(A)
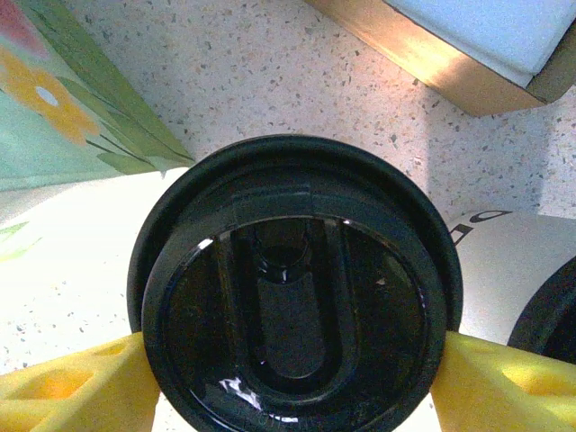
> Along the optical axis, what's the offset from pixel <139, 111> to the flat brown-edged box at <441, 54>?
Approx. -2.8 centimeters.
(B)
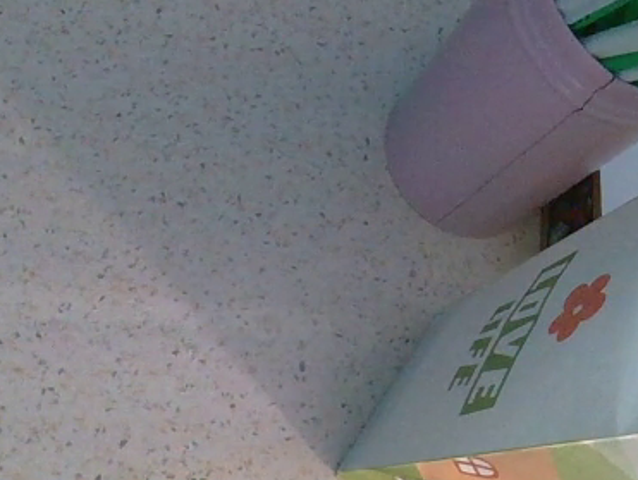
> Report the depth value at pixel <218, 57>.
Approx. 39.3 centimeters.
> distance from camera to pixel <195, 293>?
Approx. 34.1 centimeters.
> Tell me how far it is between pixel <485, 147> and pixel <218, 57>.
Approx. 16.4 centimeters.
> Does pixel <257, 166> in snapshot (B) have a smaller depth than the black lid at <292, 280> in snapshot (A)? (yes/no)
No.
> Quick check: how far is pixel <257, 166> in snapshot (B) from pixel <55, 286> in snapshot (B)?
Approx. 12.3 centimeters.
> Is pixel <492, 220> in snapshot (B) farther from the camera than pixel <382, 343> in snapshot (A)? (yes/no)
Yes.
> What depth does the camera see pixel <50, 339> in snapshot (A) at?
Approx. 21.7 centimeters.
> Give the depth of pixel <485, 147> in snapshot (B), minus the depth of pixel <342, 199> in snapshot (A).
25.0 centimeters.
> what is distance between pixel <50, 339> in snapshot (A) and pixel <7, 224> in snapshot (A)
Approx. 18.2 centimeters.
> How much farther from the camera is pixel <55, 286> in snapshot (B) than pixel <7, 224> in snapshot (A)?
24.7 centimeters.
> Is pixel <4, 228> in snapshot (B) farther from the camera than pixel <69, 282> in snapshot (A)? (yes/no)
Yes.
